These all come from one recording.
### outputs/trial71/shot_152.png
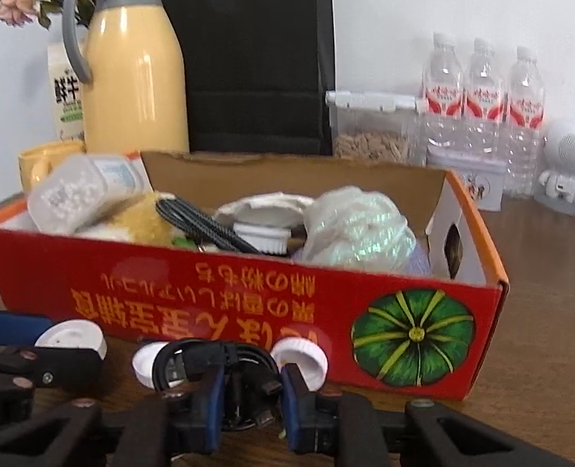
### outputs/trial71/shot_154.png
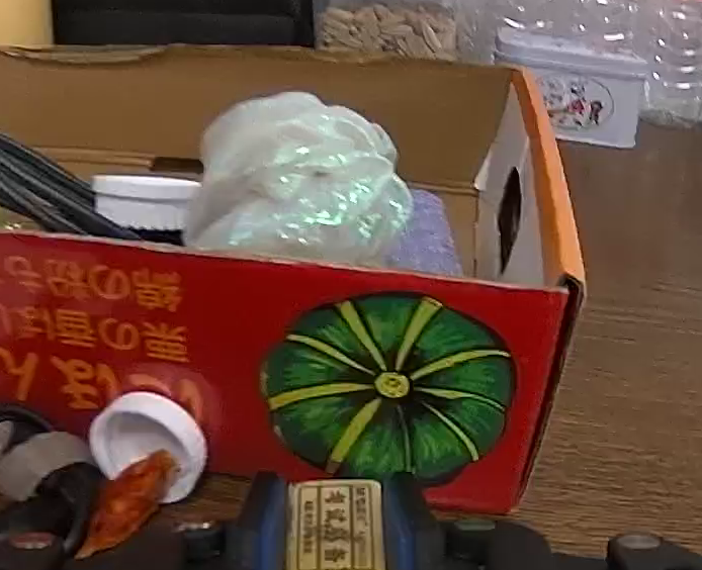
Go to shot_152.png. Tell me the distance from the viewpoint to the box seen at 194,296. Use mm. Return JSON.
{"result_mm": 208}
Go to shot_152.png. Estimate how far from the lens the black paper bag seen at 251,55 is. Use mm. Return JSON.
{"result_mm": 539}
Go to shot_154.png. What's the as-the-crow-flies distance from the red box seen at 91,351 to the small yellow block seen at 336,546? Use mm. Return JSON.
{"result_mm": 96}
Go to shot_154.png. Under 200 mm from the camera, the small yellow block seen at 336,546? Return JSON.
{"result": true}
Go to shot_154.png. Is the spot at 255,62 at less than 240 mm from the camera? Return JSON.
{"result": false}
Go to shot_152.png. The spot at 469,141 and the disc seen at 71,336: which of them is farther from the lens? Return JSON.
{"result": "spot at 469,141"}
